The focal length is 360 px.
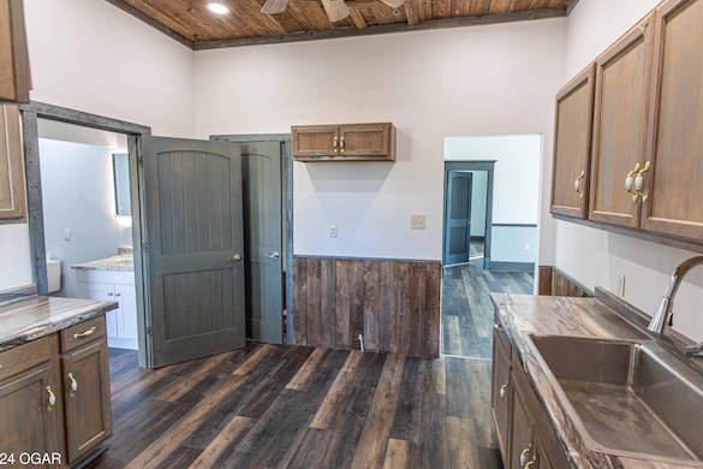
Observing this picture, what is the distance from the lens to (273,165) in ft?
11.6

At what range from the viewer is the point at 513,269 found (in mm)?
7208

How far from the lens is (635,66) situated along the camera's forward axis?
122 centimetres

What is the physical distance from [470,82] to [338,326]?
258 cm

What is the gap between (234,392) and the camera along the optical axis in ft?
9.26

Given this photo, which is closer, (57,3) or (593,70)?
(593,70)

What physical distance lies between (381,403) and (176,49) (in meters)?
3.66

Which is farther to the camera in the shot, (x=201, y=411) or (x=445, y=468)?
(x=201, y=411)

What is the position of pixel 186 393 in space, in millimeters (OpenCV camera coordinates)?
(-1274, 1230, 2817)

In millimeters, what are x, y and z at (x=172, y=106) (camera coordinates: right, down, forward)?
(-1718, -1234, 3420)

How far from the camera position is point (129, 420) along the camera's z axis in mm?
2481

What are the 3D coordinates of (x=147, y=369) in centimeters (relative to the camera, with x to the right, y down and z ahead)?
(-180, 119, 320)

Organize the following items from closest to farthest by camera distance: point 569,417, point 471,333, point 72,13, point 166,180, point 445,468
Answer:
point 569,417, point 445,468, point 72,13, point 166,180, point 471,333

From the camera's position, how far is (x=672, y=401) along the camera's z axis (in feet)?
4.02

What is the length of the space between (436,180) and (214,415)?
8.40ft

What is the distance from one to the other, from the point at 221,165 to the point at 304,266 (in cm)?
125

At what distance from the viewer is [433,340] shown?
3.35 meters

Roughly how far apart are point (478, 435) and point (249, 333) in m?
2.42

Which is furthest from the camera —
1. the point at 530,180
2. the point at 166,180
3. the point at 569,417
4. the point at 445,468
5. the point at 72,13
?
the point at 530,180

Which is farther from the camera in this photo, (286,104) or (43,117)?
(286,104)

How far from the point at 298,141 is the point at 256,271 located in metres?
1.41

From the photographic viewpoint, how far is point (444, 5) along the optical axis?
2.83 m

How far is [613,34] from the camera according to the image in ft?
6.62
